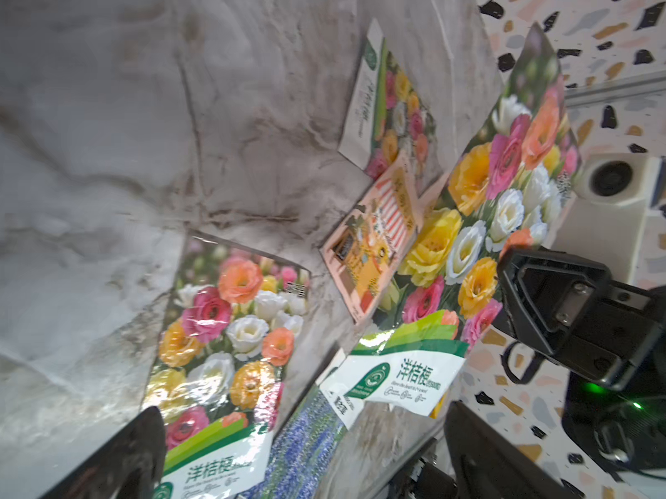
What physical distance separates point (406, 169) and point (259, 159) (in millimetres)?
211

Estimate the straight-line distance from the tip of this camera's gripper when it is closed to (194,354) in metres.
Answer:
0.108

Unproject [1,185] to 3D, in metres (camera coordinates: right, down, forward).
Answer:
(-0.130, -0.024, 0.098)

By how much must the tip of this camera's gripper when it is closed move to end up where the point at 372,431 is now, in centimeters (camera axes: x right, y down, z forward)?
(6.0, 17.4, 28.0)

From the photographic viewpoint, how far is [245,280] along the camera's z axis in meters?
0.190

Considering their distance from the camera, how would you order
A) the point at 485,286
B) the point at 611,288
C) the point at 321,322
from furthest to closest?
the point at 321,322, the point at 611,288, the point at 485,286

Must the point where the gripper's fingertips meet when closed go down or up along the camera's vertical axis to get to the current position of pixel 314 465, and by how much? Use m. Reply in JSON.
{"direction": "down", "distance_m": 0.156}

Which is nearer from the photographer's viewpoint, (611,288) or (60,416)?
(60,416)

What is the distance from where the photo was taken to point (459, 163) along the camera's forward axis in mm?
136

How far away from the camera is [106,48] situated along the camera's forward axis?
0.120 meters

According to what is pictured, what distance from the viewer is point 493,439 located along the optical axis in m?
0.078

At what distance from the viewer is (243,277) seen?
0.188 meters

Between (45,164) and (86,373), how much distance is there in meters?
0.093

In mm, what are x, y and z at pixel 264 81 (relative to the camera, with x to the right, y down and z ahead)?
(-47, -104, 185)

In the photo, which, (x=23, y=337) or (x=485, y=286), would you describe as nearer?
(x=23, y=337)

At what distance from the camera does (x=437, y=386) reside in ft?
0.593

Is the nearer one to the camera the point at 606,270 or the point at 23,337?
the point at 23,337

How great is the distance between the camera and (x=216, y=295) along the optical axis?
17.4cm

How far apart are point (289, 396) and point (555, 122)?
251mm

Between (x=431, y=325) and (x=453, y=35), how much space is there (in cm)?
40.6

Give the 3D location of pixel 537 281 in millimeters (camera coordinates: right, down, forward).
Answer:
(134, 20, 200)

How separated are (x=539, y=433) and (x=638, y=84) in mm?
724

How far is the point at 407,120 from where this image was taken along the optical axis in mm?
336

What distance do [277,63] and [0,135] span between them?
0.495 ft

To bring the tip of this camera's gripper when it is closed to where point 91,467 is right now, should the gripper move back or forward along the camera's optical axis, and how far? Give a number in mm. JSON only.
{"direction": "back", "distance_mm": 33}

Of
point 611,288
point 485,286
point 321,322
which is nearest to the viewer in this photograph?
point 485,286

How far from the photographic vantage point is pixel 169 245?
0.149 m
